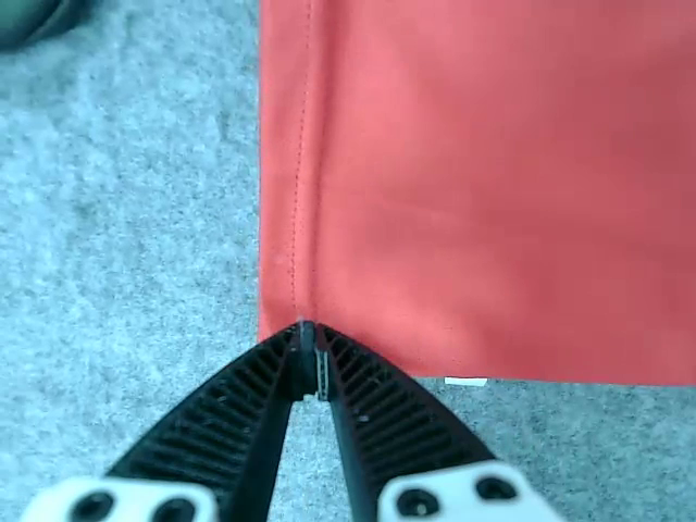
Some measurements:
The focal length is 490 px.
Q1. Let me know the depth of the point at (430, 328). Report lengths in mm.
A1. Around 156 mm.

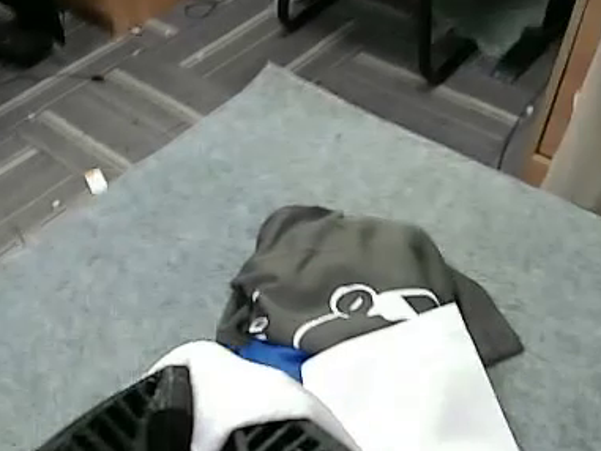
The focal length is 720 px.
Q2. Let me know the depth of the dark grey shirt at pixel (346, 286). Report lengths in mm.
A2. Around 463 mm.

